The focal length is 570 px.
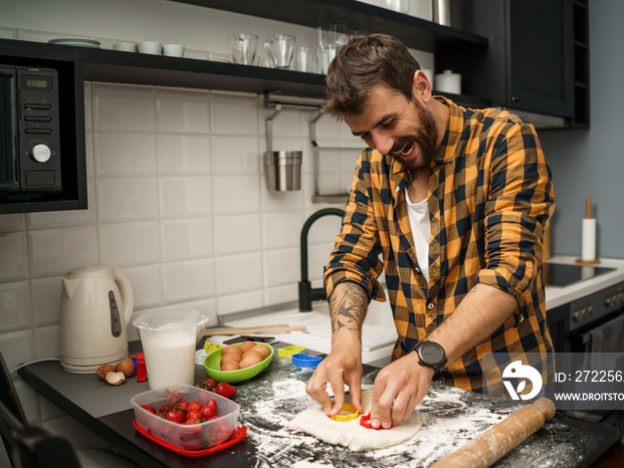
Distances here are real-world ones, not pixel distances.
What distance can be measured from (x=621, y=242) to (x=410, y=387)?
7.78 feet

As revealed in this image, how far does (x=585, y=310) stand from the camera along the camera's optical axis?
2304mm

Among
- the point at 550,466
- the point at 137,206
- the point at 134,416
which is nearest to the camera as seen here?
the point at 550,466

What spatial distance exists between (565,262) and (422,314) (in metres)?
1.80

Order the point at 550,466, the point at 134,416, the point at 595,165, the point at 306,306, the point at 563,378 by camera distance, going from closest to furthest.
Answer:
the point at 550,466 < the point at 134,416 < the point at 306,306 < the point at 563,378 < the point at 595,165

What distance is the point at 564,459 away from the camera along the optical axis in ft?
2.95

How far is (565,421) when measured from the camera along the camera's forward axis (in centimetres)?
103

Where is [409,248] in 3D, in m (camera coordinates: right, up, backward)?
(0.24, -0.04, -1.43)

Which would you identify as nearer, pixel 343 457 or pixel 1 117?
pixel 343 457

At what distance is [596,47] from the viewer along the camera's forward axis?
9.55 ft

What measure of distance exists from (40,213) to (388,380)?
1008mm

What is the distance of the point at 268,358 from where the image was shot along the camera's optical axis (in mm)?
1348

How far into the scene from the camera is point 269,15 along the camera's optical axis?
1886 mm

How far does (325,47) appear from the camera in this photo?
6.10 feet

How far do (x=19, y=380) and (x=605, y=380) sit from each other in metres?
2.39

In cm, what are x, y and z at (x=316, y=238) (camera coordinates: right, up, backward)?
(2, -2, -217)

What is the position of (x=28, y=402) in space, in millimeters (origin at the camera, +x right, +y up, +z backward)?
(-717, -426, -1465)

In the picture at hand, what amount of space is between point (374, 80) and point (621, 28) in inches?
88.8

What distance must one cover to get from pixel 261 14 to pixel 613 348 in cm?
204

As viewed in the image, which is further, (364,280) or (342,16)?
(342,16)

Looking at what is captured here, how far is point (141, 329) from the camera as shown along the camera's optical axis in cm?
123

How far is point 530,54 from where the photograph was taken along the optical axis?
2.43 m

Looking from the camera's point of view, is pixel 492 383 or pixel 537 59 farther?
pixel 537 59
